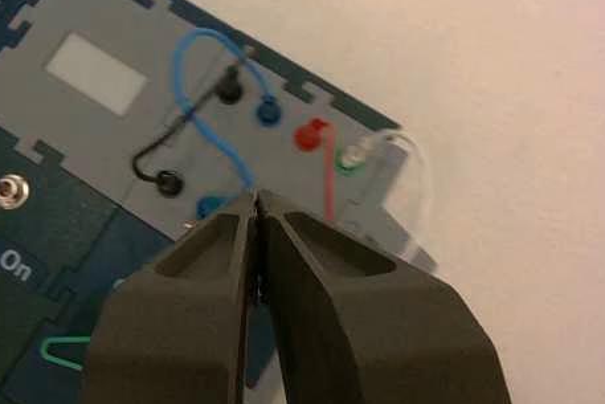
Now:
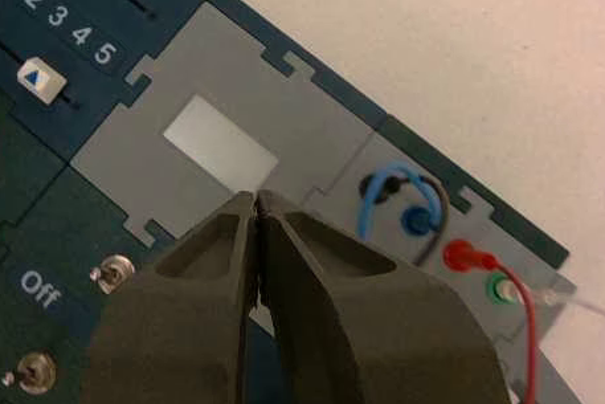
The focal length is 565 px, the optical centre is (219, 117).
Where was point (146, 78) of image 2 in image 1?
[27, 23]
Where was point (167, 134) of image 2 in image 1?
[49, 68]
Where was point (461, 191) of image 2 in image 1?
[303, 85]
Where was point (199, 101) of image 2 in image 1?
[74, 37]
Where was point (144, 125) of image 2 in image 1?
[28, 62]
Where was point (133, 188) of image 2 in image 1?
[21, 116]
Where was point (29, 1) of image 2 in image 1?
out of view
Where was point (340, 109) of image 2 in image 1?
[196, 30]
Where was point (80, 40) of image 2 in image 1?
out of view
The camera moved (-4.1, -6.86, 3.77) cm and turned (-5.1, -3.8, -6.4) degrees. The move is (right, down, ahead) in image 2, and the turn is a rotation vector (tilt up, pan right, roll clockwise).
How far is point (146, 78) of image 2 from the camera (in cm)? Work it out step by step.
Match in image 1: (27, 23)
Lens distortion: small
Corrected for the turn = (27, 23) rotated by (5.1, 3.8, 6.4) degrees = (79, -46)
Shift in y = -46 − 78 = -124 px
Pixels from centre = -46 − 117 = -163 px
Depth = (focal length × move down − pixels from centre × move ahead) ÷ shift = (565 × (-6.86) − (-163) × 3.77) ÷ (-124) = (-3875.9 − (-614.51)) ÷ (-124) = -3261.39 ÷ (-124) = 26.3 cm
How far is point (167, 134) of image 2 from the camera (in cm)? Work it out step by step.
Match in image 1: (49, 68)
Lens distortion: small
Corrected for the turn = (49, 68) rotated by (5.1, 3.8, 6.4) degrees = (96, 2)
Shift in y = 2 − 134 = -132 px
Pixels from centre = 2 − 117 = -115 px
Depth = (focal length × move down − pixels from centre × move ahead) ÷ shift = (565 × (-6.86) − (-115) × 3.77) ÷ (-132) = (-3875.9 − (-433.55)) ÷ (-132) = -3442.35 ÷ (-132) = 26.1 cm
